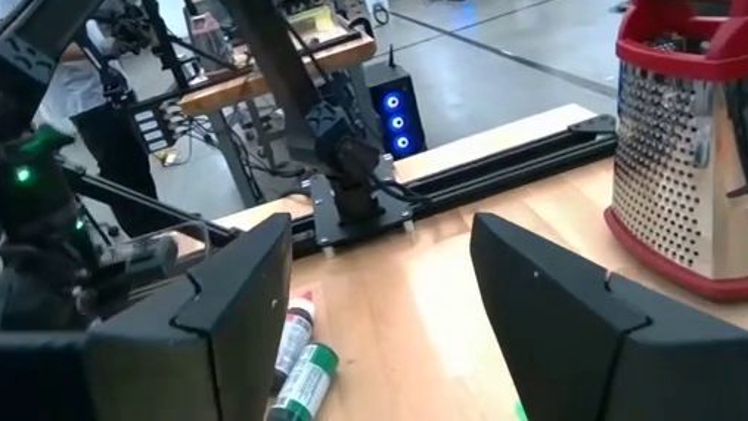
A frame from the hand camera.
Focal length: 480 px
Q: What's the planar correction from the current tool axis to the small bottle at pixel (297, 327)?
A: 5.6 cm left, 26.9 cm down
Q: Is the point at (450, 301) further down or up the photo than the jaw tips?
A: down
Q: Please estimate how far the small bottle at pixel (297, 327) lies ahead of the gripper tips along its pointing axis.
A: approx. 28.2 cm
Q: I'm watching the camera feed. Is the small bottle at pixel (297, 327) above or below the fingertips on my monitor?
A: below
